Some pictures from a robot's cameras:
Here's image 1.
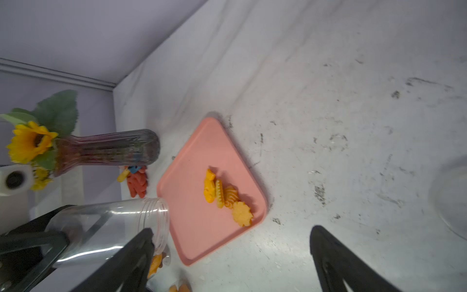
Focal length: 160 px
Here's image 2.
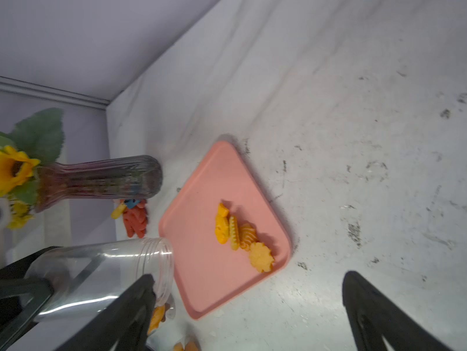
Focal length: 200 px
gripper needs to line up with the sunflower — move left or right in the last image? left
